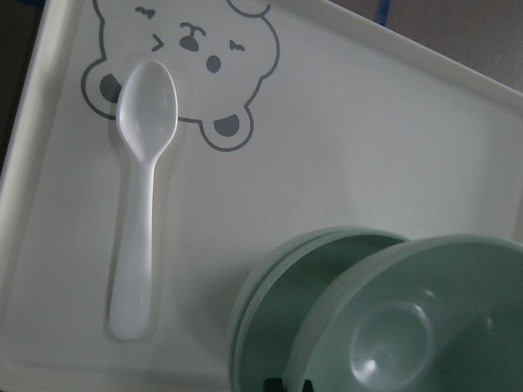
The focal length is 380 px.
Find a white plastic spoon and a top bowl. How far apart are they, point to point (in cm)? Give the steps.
White plastic spoon: at (143, 205), depth ≈ 21.9 cm
Top bowl: at (425, 327), depth ≈ 19.8 cm
Difference in the image plane ≈ 16.6 cm
Depth difference = 21.9 − 19.8 = 2.1 cm
Straight-line distance = √(difference in the image plane² + depth difference²) = √(16.6² + 2.1²) = 16.7 cm
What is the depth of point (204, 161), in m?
0.237
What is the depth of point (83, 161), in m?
0.214
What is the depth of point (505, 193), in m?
0.323
